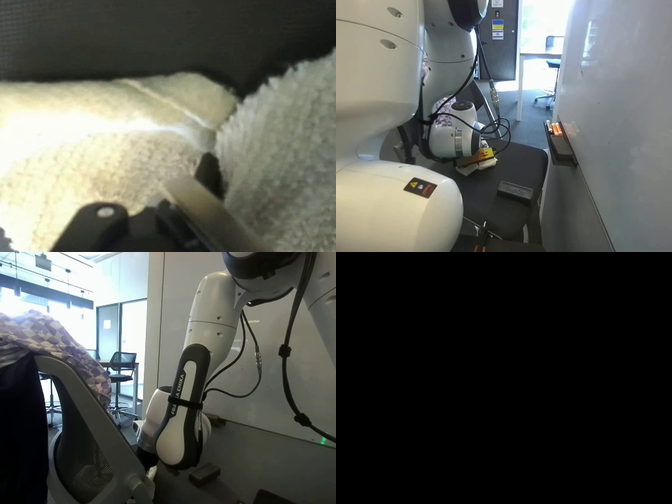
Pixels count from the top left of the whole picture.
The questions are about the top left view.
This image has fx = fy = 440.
**The pale ribbed cloth @ (331, 126): more than 6cm from the lens or not? (yes/no)**
Yes.

**Is the surface at (207, 183) or is the surface at (182, 61) the farther one from the camera?**
The surface at (182, 61).

**Estimate, in the real 3D scene, the distance from the surface at (163, 96) to the pale ribbed cloth @ (331, 126).**
6.2cm.

**Estimate how far from the lens the surface at (200, 59) is.**
16.4cm.

**Using depth, how far is the surface at (207, 183) from the surface at (200, 59)?**
4.8cm.

**Could you check which is nearer to the camera, the surface at (328, 157) or the surface at (82, 166)?**
The surface at (328, 157).

**How much distance separates the camera from the surface at (203, 222)?**
10.3cm.

**What distance is the surface at (163, 96) from the camera at?**
16.5cm.

